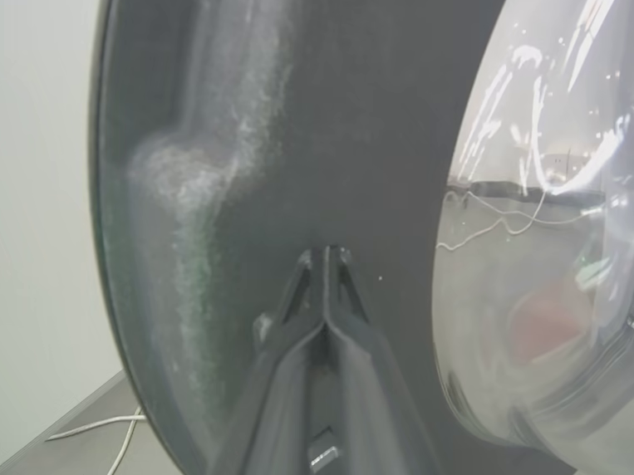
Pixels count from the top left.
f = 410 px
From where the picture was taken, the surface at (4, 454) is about 69 centimeters away.
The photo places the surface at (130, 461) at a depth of 71 centimeters.
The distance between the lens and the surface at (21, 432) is 69 centimeters.
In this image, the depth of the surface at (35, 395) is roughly 67 centimeters.
